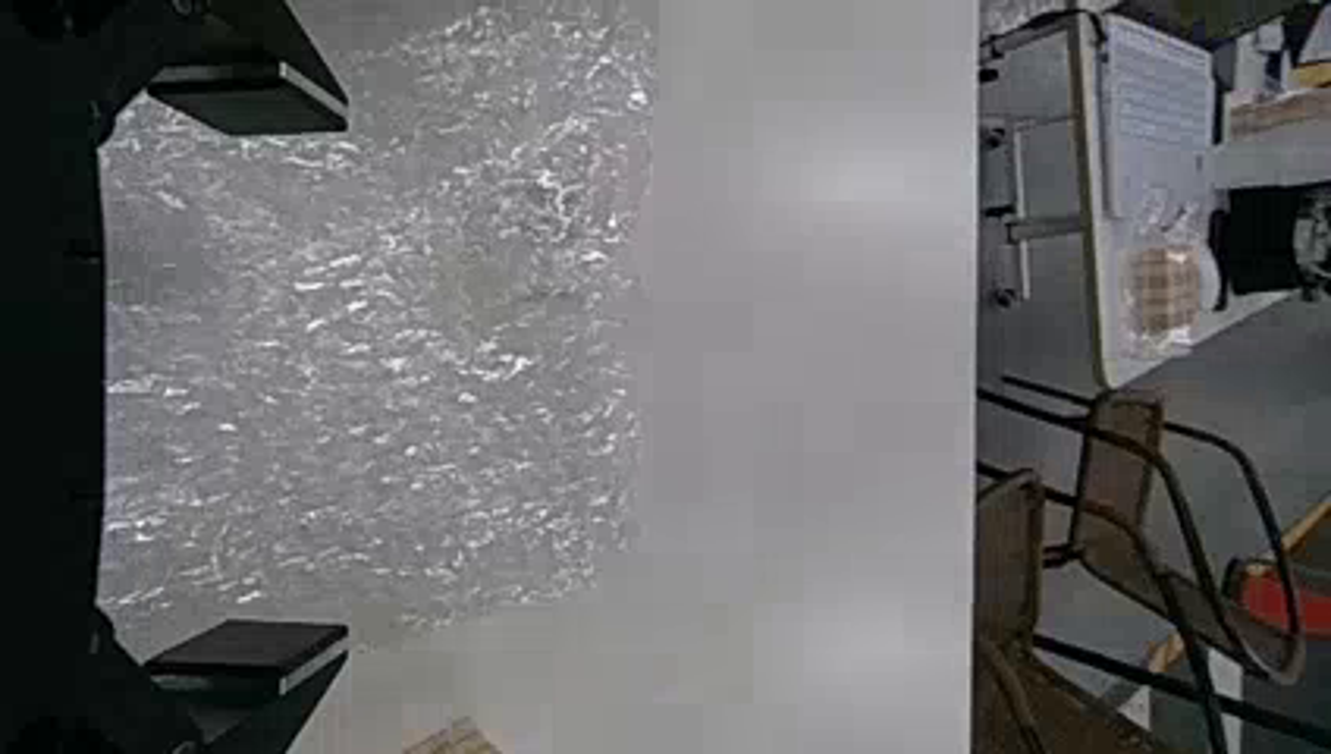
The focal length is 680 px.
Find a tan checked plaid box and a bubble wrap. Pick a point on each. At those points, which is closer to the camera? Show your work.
Tan checked plaid box: pixel (1166, 271), depth: about 86.2 cm
Bubble wrap: pixel (371, 419), depth: about 20.7 cm
Depths: 20.7 < 86.2
Closer to the camera: bubble wrap
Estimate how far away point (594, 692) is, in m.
0.280
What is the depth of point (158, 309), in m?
0.171
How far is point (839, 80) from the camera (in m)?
0.361
